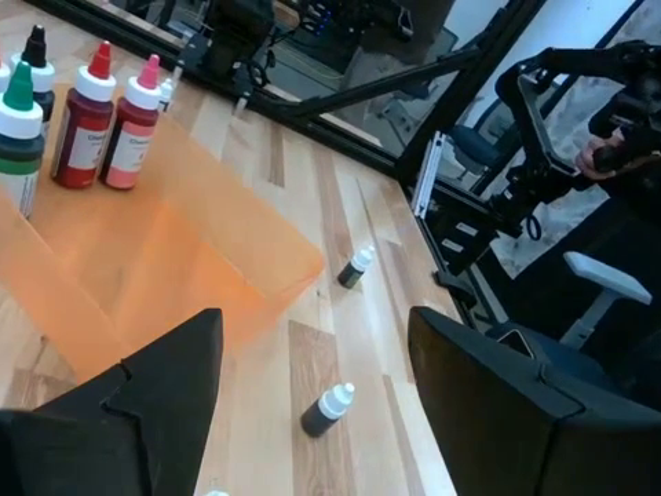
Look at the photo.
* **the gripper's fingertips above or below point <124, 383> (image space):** above
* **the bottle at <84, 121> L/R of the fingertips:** left
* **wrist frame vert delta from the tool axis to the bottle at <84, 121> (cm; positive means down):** -3.3
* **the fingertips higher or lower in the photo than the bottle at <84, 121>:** lower
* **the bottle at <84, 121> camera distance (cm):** 34.4
